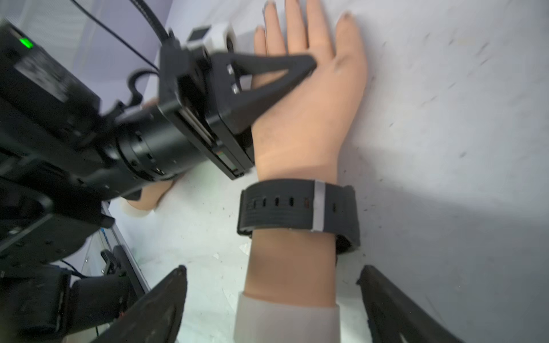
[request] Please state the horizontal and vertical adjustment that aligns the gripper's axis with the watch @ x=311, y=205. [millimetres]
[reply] 19 mm right and 32 mm up
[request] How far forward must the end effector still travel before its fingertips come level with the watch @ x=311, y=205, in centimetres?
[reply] 1.2 cm
